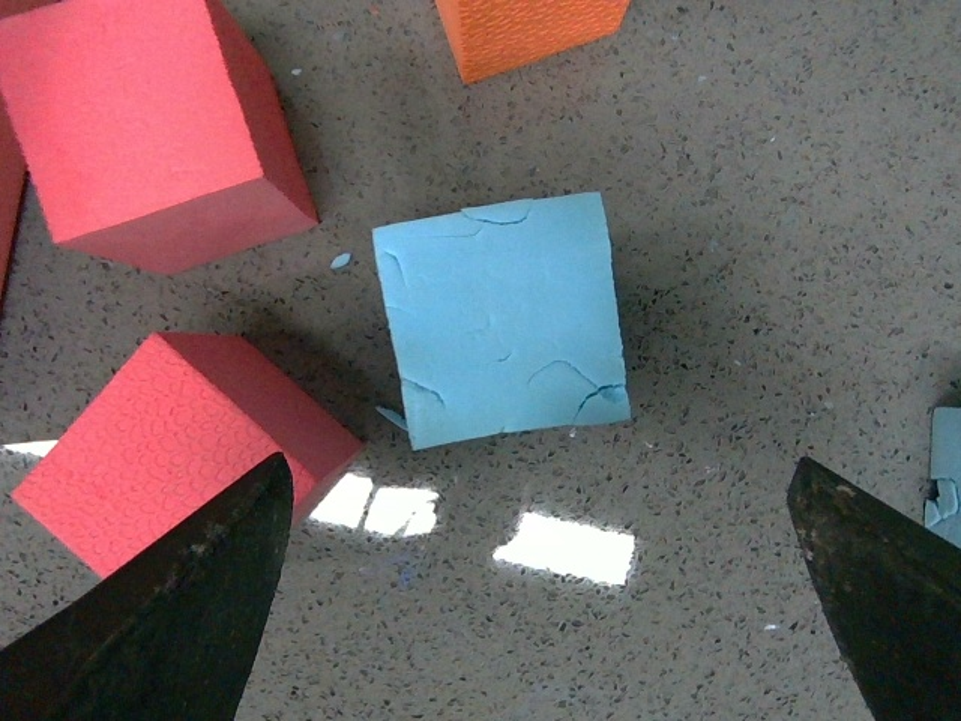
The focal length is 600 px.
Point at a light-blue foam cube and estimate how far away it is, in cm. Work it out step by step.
Location: (503, 319)
Endpoints: (477, 207), (509, 433)
Size in pixels = sqrt((509 - 477)**2 + (433 - 207)**2) = 228 px
True size ~ 5.9 cm
Depth = focal length * true size / size in pixels = 600 * 5.9 / 228 = 15.5 cm
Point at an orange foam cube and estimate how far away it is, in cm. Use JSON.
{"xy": [526, 30], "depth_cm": 19.2}
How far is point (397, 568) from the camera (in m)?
0.214
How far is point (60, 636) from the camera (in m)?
0.061
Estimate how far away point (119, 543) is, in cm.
15.4
